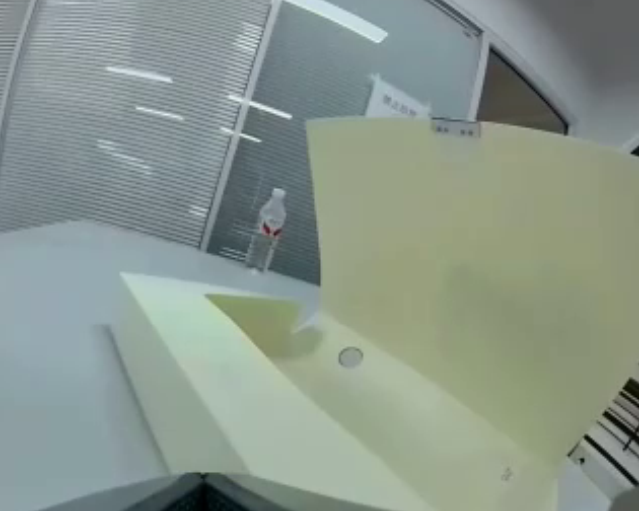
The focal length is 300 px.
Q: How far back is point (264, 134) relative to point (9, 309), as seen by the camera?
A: roughly 114.1 cm
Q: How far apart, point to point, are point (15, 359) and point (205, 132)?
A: roughly 127.1 cm
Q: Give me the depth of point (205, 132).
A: roughly 122.4 cm
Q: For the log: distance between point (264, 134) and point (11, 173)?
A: roughly 115.2 cm
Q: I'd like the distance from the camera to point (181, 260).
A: roughly 63.5 cm
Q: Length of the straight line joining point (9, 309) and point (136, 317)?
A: roughly 15.0 cm
